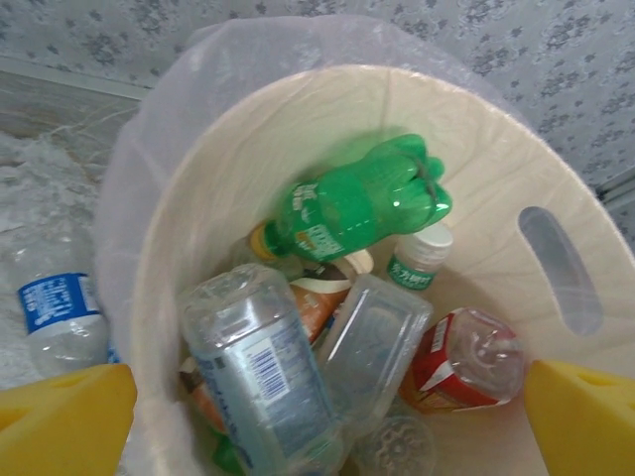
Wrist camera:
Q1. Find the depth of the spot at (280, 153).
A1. Approximately 0.228 metres

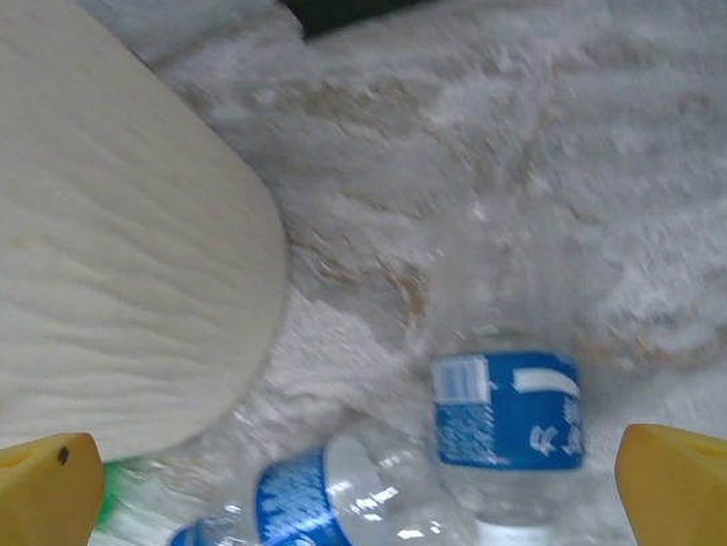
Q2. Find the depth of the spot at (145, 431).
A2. Approximately 0.265 metres

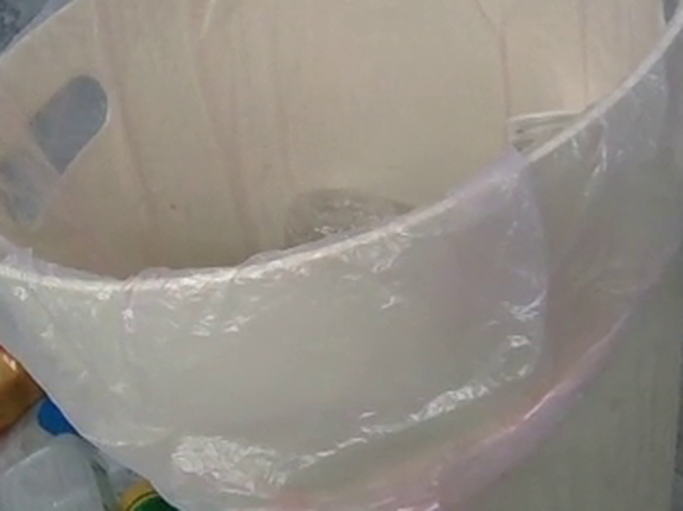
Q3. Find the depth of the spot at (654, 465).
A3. Approximately 0.320 metres

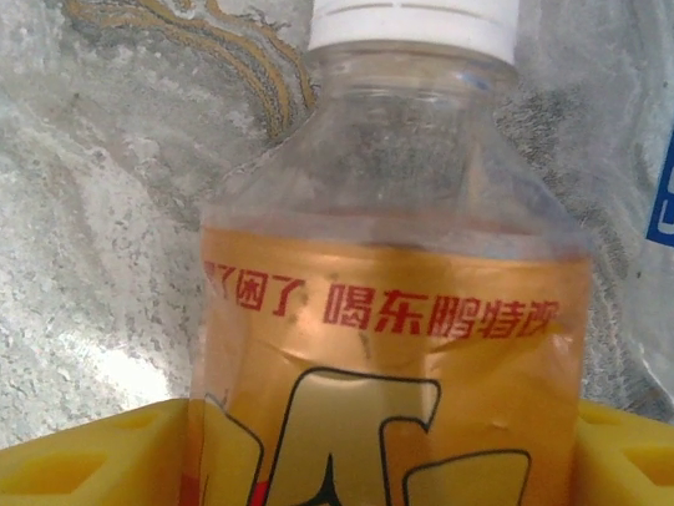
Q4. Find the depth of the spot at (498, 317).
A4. Approximately 0.054 metres

